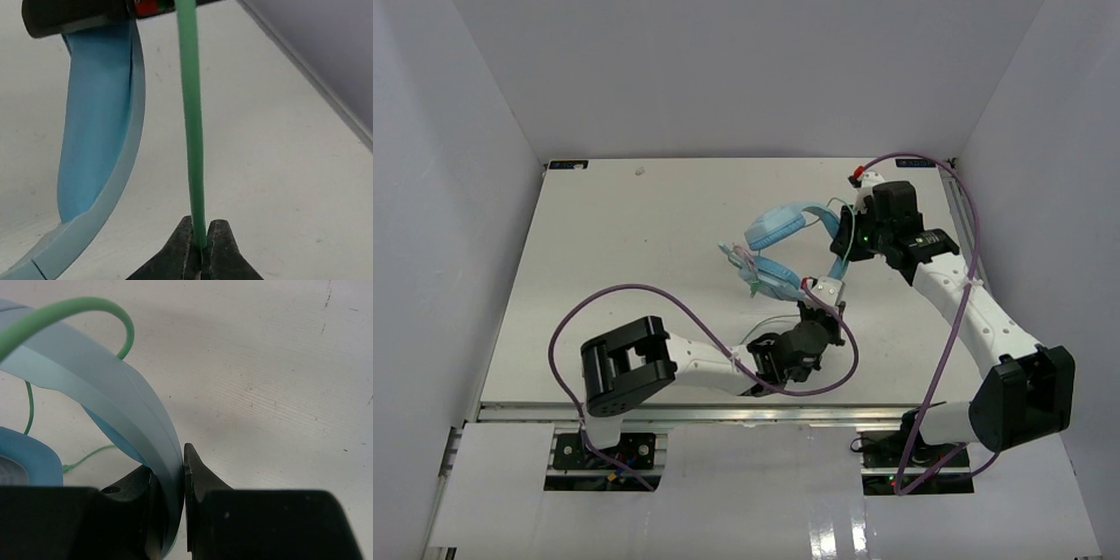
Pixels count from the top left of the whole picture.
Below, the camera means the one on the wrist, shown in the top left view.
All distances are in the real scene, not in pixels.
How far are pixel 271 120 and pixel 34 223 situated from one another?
0.271 m

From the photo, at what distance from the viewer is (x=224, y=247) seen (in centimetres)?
11.0

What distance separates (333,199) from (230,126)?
5.28 inches

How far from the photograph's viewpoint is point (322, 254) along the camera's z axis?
0.373m

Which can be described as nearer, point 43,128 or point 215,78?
point 43,128

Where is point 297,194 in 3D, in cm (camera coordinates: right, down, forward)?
(11.4, 5.5, 41.1)

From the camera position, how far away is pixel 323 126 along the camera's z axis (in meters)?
0.483

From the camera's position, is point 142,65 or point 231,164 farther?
point 231,164

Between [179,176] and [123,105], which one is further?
[179,176]

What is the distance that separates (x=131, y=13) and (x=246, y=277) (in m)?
0.092

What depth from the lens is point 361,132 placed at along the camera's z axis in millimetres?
516

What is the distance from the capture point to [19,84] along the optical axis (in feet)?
1.338

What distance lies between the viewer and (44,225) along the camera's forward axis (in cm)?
32.8

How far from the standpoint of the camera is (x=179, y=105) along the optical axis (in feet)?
1.459

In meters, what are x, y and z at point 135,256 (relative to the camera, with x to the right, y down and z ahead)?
(-0.041, 0.094, 0.329)

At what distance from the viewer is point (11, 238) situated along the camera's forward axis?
1.035ft

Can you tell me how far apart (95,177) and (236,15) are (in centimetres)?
48.0

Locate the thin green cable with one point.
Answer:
(185, 83)
